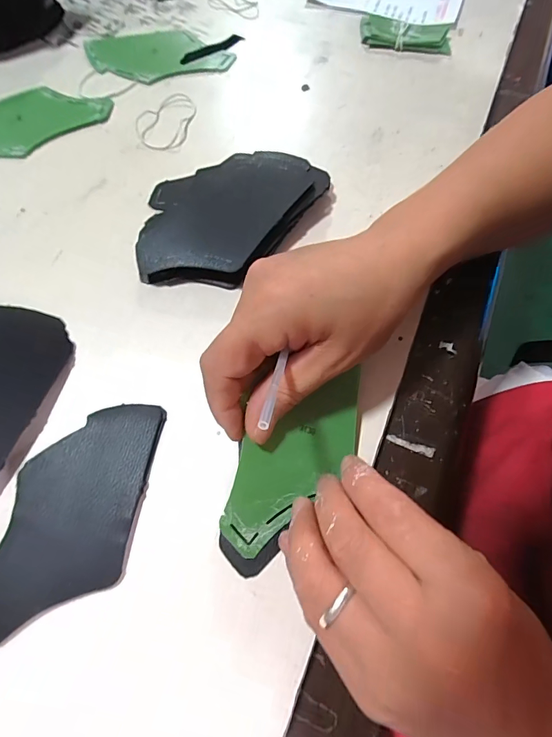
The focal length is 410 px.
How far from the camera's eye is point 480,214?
210 mm

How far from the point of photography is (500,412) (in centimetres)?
35.2

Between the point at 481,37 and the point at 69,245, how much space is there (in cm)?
40.2

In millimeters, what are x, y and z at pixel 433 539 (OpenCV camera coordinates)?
(61, 66, 159)

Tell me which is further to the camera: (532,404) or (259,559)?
(532,404)

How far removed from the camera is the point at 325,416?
0.228m

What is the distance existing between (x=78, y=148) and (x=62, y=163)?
20mm

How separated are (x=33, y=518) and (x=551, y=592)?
295 millimetres

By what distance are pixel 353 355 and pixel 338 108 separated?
0.258 m

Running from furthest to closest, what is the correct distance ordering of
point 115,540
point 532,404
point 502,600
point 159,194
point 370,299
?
point 532,404
point 159,194
point 115,540
point 370,299
point 502,600

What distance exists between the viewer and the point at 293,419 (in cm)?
22.3

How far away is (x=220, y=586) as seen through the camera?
0.210 meters

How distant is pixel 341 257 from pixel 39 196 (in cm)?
24.9

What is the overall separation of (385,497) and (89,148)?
13.34 inches

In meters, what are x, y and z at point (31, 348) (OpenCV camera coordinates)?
(-0.148, -0.012, 0.250)

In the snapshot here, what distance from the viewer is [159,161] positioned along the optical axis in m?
0.325

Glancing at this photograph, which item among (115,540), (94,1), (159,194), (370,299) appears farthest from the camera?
(94,1)

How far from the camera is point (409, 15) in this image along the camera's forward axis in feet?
1.295

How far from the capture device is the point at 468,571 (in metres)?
0.149

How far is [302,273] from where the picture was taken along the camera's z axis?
187 millimetres

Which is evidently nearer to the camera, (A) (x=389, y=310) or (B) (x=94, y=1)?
(A) (x=389, y=310)

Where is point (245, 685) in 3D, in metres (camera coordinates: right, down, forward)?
(-0.015, 0.151, 0.196)

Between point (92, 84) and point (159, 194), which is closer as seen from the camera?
point (159, 194)
